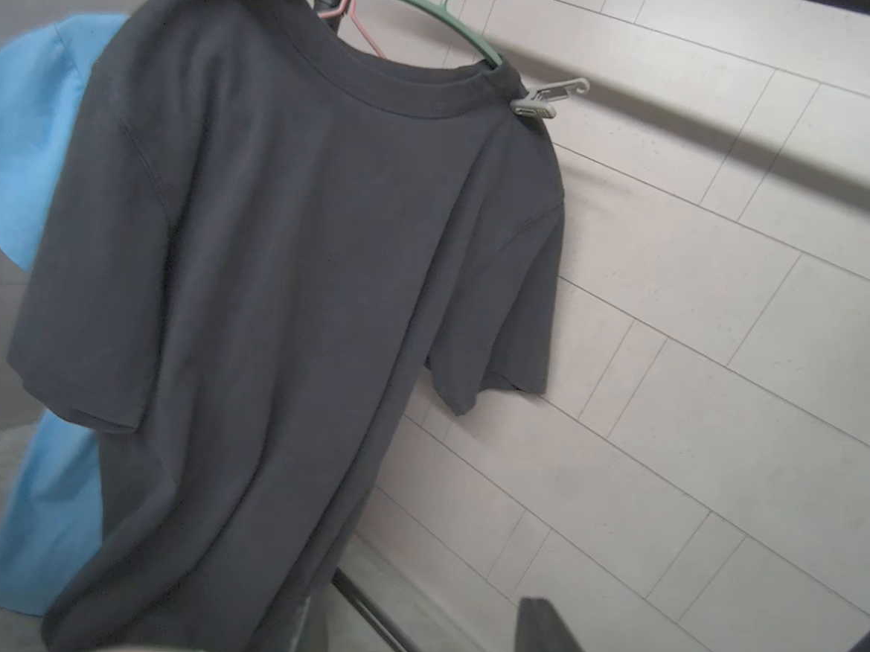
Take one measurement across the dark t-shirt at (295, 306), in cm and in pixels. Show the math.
Actual size: about 46.3 cm
Endpoints: (18, 321), (554, 293)
Size in the image = sqrt((554 - 18)^2 + (321 - 293)^2) = 537 px
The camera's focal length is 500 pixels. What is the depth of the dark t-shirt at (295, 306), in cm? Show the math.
Distance from the camera = focal length * actual size / size in the image = 500 * 46.3 / 537 = 43.1 cm
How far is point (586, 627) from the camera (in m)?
0.60
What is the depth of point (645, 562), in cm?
56.3
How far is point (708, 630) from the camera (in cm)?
54.2
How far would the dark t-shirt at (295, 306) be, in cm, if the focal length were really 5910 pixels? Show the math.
Distance from the camera = focal length * actual size / size in the image = 5910 * 46.3 / 537 = 509.6 cm
